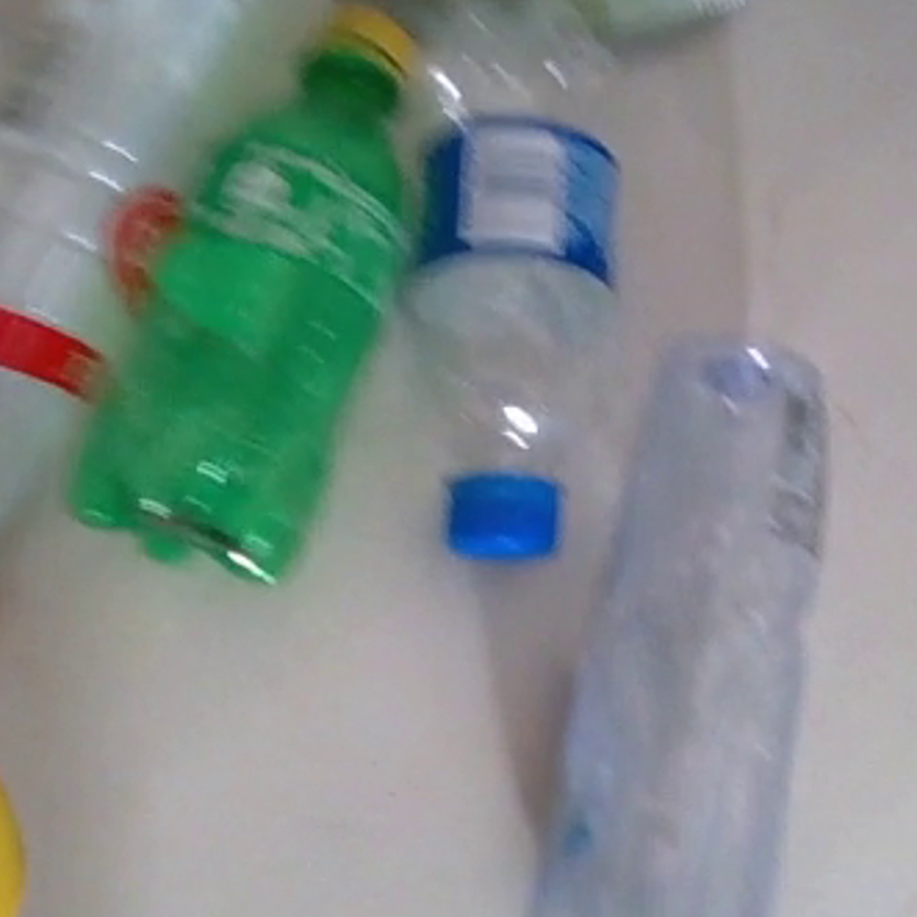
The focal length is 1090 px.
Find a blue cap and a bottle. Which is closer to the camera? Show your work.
Blue cap: pixel (500, 513), depth ≈ 27.4 cm
Bottle: pixel (660, 865), depth ≈ 24.0 cm
Depths: 24.0 < 27.4
Closer: bottle
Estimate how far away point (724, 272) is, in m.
0.353
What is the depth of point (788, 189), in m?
0.370
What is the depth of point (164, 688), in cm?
27.4
